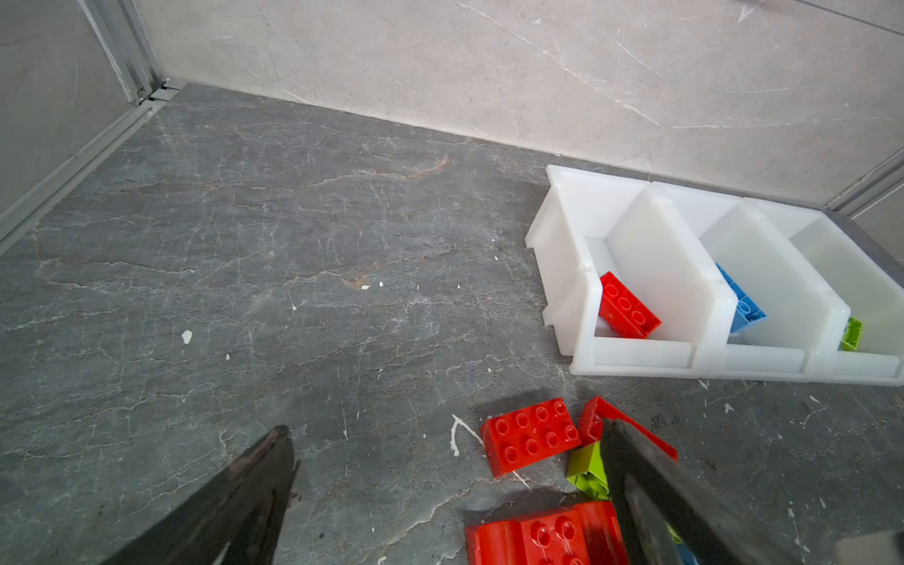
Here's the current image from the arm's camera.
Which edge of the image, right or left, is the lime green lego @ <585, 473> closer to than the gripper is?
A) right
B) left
A
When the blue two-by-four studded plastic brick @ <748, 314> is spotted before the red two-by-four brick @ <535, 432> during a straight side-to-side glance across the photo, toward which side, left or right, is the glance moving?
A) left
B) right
A
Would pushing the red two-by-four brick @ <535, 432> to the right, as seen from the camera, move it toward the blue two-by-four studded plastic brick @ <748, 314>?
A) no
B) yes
B
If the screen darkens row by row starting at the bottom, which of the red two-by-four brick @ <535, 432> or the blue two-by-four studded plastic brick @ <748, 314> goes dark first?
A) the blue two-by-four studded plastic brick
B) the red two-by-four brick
B
